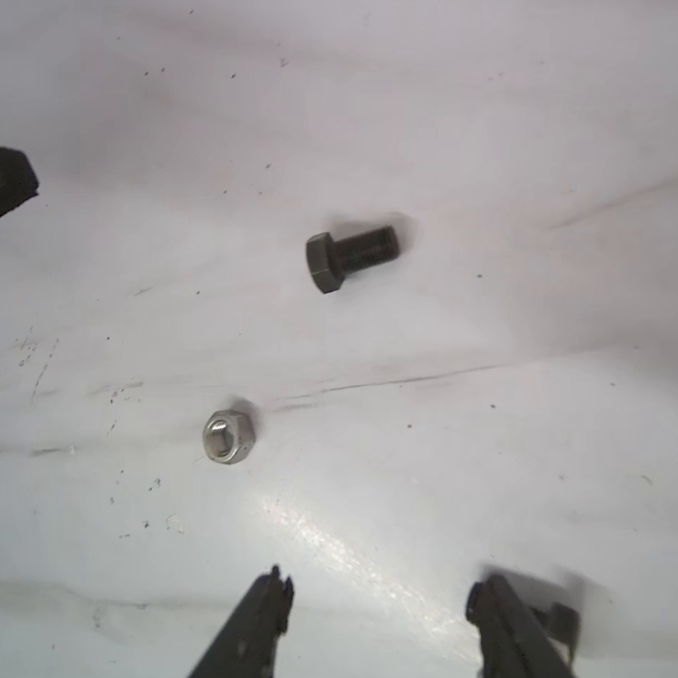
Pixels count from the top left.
Using pixel coordinates with the origin at the top-left corner, does the black bolt at 344,256 have a smaller x value than the silver nut at 227,433?
A. no
B. yes
A.
Does hugging the right side of the frame give more or less clearance from the silver nut at 227,433 than hugging the left side?
A. more
B. less
A.
